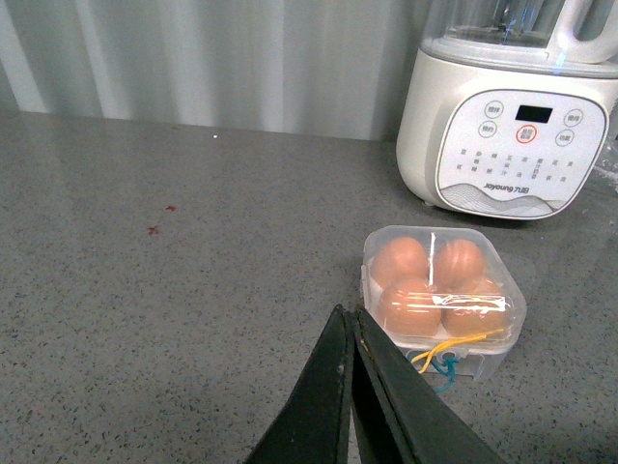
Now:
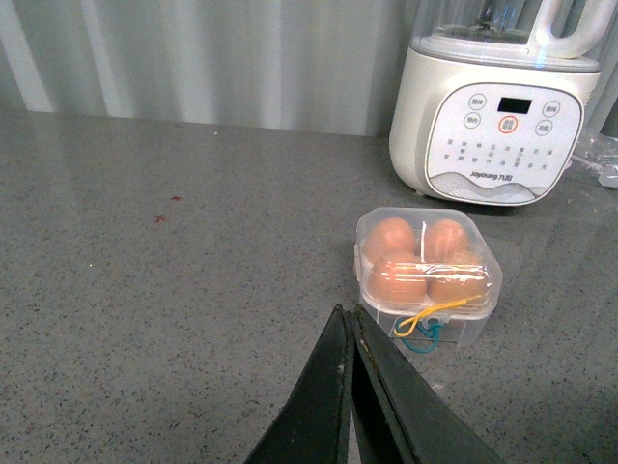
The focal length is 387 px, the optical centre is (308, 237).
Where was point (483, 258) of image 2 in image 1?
[504, 287]
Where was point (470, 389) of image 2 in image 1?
[490, 432]
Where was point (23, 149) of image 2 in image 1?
[13, 152]
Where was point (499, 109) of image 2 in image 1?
[517, 118]
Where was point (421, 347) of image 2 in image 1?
[435, 382]
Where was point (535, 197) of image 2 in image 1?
[553, 211]
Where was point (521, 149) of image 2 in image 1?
[540, 160]
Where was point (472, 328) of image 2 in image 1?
[491, 361]
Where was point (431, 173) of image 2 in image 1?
[442, 184]
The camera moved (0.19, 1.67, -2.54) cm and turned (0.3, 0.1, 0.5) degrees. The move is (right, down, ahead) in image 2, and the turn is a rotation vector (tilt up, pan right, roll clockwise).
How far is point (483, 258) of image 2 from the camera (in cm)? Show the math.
In image 1: (504, 287)
Lens distortion: small
With the camera's turn undone = (504, 287) rotated by (-0.3, -0.1, -0.5) degrees = (504, 287)
Parallax in y = 287 − 258 = 29 px
Pixels from centre = 287 − 237 = 50 px
Depth = (focal length × move down − pixels from centre × move ahead) / parallax = (387 × 1.67 − 50 × (-2.54)) / 29 = (646.29 − (-127)) / 29 = 773.29 / 29 = 26.7 cm
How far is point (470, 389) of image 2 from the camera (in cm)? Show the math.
In image 1: (490, 432)
Lens distortion: small
With the camera's turn undone = (490, 432) rotated by (-0.3, -0.1, -0.5) degrees = (491, 433)
Parallax in y = 433 − 389 = 44 px
Pixels from centre = 433 − 237 = 196 px
Depth = (focal length × move down − pixels from centre × move ahead) / parallax = (387 × 1.67 − 196 × (-2.54)) / 44 = (646.29 − (-497.84)) / 44 = 1144.13 / 44 = 26.0 cm
